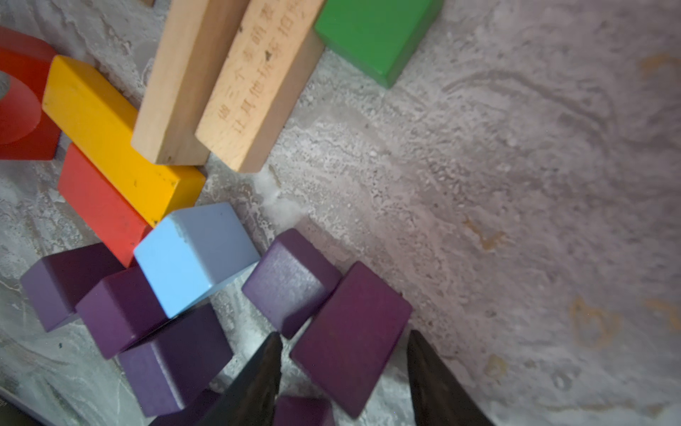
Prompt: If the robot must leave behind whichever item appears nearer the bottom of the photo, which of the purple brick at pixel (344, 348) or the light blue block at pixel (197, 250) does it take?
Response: The light blue block.

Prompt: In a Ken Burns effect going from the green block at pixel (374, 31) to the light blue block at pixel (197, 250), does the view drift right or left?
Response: Left.

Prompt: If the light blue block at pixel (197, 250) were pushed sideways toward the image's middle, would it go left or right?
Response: Right.

